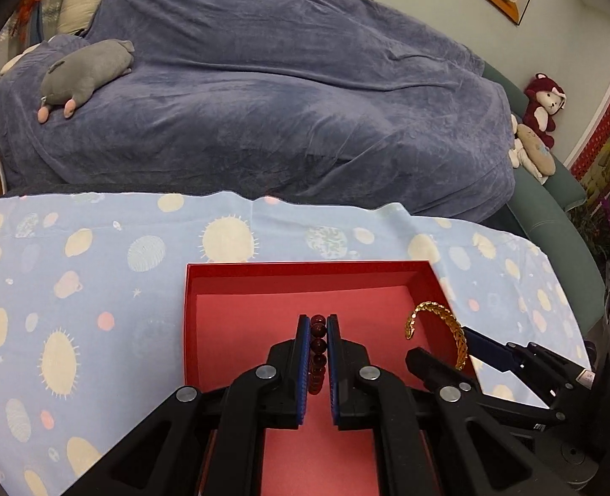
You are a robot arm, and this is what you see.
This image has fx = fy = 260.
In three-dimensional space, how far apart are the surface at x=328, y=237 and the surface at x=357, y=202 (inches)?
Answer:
About 23 in apart.
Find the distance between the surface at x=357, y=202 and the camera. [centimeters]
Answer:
Looks like 86 cm.
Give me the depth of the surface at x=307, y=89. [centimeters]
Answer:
The camera is 77 cm from the surface at x=307, y=89.
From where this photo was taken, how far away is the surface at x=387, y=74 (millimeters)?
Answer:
That's 915 mm.
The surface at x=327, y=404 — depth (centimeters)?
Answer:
I'd estimate 19 cm.
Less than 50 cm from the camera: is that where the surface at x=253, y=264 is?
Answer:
yes
